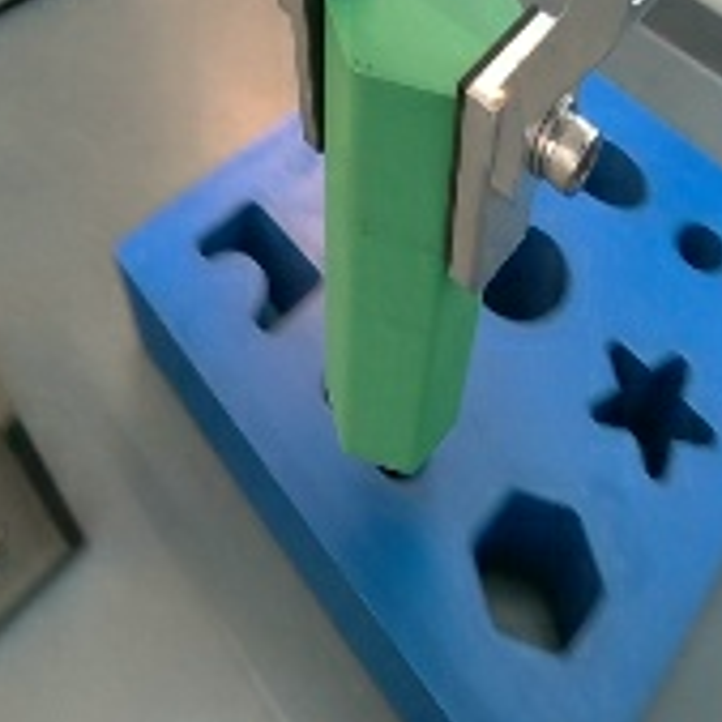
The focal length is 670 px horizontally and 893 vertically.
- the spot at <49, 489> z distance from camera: 250 millimeters
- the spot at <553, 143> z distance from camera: 115 millimeters
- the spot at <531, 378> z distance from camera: 254 millimeters
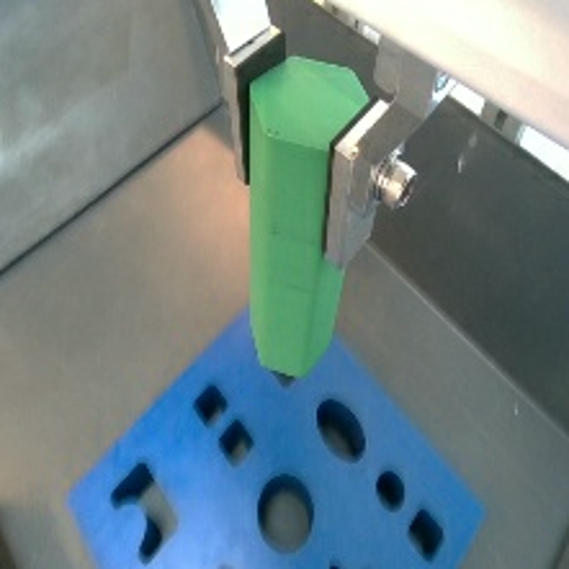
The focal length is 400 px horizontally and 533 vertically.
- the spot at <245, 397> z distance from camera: 345 millimeters
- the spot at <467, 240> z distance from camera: 379 millimeters
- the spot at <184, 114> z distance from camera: 545 millimeters
